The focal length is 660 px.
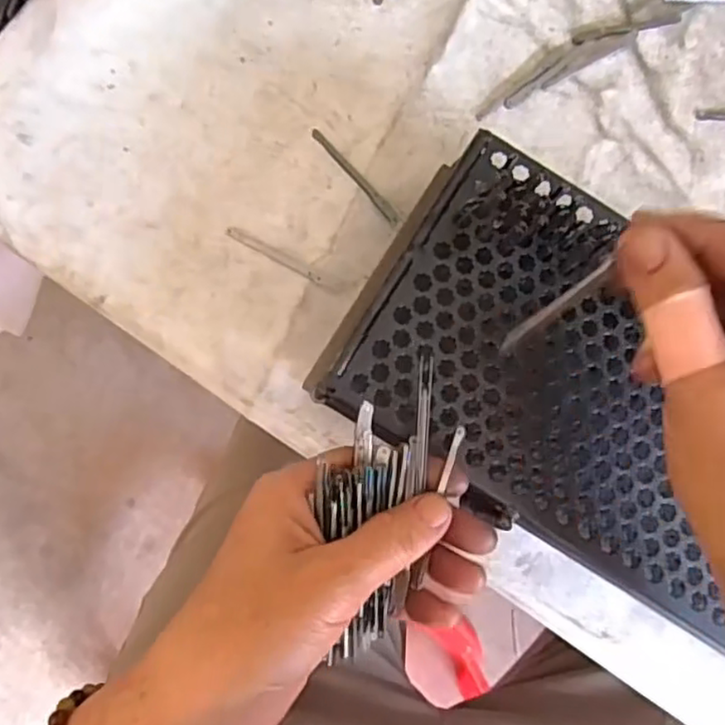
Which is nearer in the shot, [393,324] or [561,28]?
[393,324]

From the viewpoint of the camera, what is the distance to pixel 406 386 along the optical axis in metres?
0.286

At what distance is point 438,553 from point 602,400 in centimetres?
10.2

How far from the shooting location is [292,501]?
252mm

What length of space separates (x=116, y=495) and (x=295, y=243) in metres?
0.660

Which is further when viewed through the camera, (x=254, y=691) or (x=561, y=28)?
(x=561, y=28)

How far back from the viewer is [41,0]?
0.340 metres

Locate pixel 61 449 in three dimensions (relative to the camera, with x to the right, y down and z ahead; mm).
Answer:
(-409, 118, 891)

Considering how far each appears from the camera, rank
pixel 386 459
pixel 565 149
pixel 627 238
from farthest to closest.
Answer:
pixel 565 149 → pixel 386 459 → pixel 627 238

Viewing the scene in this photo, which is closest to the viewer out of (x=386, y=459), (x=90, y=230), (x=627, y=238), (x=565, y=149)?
(x=627, y=238)

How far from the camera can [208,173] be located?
34.8cm

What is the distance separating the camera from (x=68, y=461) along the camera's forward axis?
89.0 centimetres

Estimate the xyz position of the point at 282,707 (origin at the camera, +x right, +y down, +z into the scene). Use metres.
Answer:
(-0.029, 0.126, 0.246)

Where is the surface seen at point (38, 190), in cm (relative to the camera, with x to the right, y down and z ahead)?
(-16.5, -8.8, 33.0)

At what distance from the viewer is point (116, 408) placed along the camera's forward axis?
879 mm

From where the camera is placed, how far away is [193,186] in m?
0.346

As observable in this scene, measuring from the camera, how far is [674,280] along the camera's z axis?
0.214m

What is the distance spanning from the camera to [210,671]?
0.211 metres

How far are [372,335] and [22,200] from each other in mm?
195

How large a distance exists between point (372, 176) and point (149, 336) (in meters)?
0.144

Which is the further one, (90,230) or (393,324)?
(90,230)

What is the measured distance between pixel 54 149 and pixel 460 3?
237mm

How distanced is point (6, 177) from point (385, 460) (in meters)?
0.240
